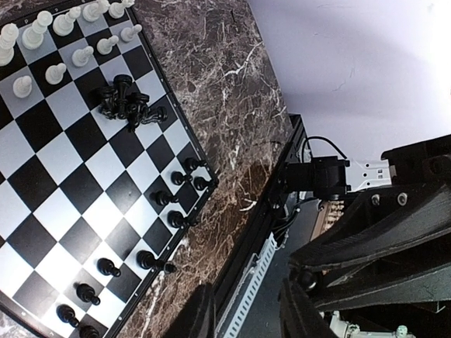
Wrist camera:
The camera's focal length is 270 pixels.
left or right to line up w/ the white chessmen at (64,22)?
1) left
2) right
1)
In your own frame, how far and which ways do you need to move to touch the small black pawn at (66,314)?
1) 0.145 m to the left / 0.096 m down / 0.026 m forward
2) 0.145 m to the left / 0.096 m up / 0.026 m forward
3) 0.145 m to the right / 0.096 m up / 0.026 m forward
4) 0.145 m to the right / 0.096 m down / 0.026 m forward
1)
What's the horizontal offset of the board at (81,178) from the tool tip in this view?
1) 0.137 m to the right
2) 0.137 m to the left
2)
How far does the camera sit from the board?
1) 0.303 m
2) 0.468 m
3) 0.722 m
4) 0.197 m
4)
What is the depth gap between the gripper fingertips and the white chessmen at (64,22), along the approach direction only?
1) 0.244 m
2) 0.137 m
3) 0.433 m
2)
In its own camera frame, must the tool tip rise or drop to point straight at the white chessmen at (64,22)?
1) up
2) down
1)
